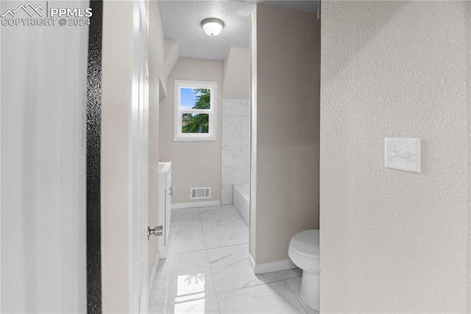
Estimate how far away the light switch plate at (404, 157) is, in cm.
78.7
